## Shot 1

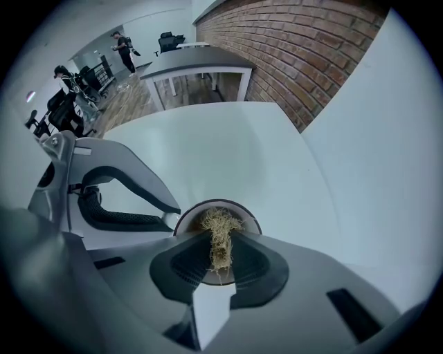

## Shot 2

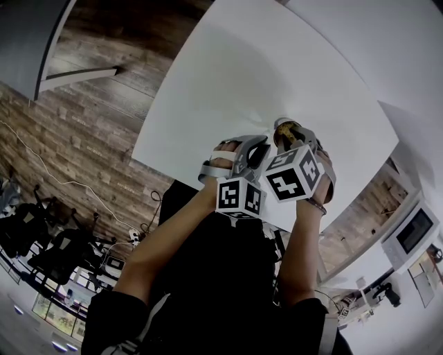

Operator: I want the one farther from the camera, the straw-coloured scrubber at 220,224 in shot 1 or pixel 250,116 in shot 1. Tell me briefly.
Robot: Pixel 250,116 in shot 1 is more distant.
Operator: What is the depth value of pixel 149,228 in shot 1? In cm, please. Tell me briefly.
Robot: Estimated at 7.9 centimeters.
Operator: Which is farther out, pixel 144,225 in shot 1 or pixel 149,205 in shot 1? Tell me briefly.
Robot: Pixel 149,205 in shot 1, it's more distant.
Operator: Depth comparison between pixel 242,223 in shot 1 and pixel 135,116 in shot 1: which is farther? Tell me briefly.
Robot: The more distant is pixel 135,116 in shot 1.
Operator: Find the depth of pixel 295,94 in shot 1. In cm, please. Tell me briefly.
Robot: 35.6 centimeters or so.
